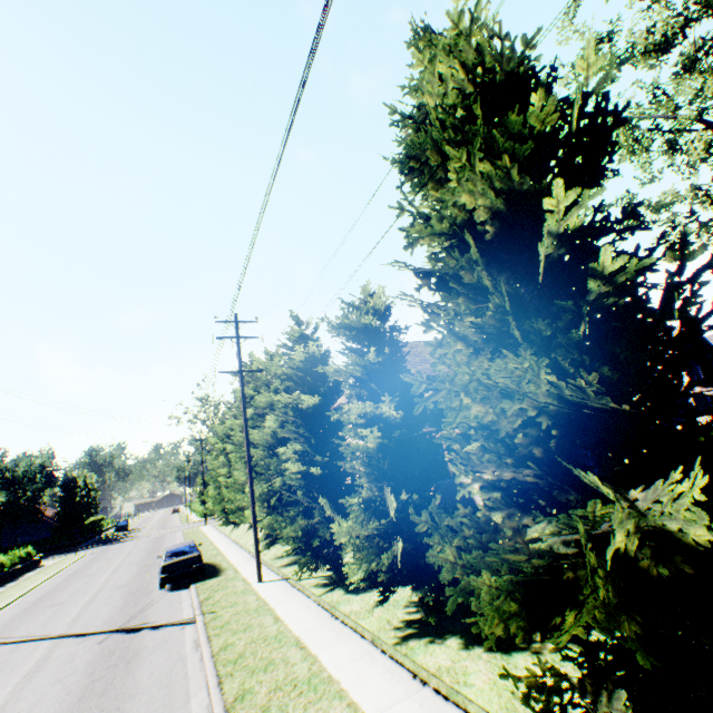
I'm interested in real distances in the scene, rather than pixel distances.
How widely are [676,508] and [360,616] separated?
9048 millimetres

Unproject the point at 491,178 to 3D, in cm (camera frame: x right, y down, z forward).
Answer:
(193, -253, 507)

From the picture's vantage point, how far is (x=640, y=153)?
17.0m

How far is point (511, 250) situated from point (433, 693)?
24.5ft

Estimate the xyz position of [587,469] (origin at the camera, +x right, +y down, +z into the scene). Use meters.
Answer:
(3.34, 1.63, 5.15)

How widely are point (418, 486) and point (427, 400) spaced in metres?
4.04

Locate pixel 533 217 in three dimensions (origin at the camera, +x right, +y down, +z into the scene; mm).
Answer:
(2575, -2023, 5199)

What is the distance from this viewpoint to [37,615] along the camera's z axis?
16.2 meters

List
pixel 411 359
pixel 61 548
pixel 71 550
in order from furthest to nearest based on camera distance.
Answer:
pixel 61 548 > pixel 71 550 > pixel 411 359

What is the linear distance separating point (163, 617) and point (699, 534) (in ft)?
51.7

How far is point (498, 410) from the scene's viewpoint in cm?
486

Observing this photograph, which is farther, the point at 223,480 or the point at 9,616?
the point at 223,480

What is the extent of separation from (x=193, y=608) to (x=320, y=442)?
24.3ft

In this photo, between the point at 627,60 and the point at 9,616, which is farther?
the point at 9,616

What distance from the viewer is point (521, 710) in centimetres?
536

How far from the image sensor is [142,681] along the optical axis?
841 cm

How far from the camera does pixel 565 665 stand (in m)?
6.17

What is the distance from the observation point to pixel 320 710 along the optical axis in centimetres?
605

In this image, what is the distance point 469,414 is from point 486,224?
2.97m

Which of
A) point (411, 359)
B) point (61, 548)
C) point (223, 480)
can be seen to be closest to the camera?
point (411, 359)

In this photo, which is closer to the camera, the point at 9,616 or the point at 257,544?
the point at 257,544

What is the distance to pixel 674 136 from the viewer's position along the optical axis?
662 inches

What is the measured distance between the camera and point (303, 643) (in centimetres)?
854
